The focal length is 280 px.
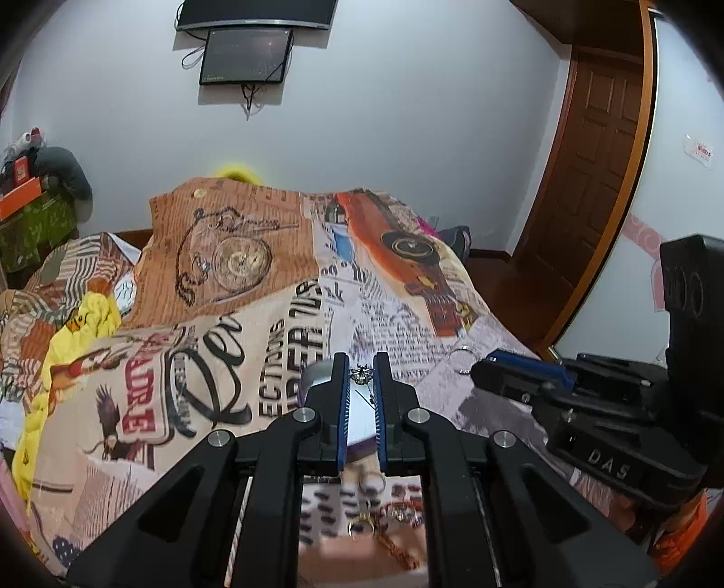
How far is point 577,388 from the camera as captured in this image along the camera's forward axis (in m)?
0.12

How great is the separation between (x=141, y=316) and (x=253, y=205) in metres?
0.35

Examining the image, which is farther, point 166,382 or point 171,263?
point 171,263

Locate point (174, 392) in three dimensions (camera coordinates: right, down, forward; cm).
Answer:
(-18.8, 10.2, 21.9)

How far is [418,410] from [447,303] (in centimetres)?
38.3

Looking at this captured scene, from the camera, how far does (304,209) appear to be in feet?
2.47

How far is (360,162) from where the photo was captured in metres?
1.38

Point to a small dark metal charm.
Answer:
[362, 373]

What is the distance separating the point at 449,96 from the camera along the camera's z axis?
1.25 meters

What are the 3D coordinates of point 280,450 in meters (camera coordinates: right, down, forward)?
(-0.022, 0.042, 0.063)

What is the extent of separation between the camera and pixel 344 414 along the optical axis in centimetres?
8.1

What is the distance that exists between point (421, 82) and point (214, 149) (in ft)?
3.69

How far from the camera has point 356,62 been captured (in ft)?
3.35

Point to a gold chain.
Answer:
[398, 550]

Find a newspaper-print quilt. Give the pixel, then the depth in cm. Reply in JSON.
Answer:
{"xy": [254, 326], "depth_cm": 34.2}

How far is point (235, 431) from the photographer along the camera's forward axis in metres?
0.21

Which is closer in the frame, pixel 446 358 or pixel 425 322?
pixel 446 358

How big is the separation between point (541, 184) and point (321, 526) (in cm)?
231.0

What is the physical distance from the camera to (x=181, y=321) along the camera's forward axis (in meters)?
0.43

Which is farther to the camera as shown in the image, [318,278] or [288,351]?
[318,278]
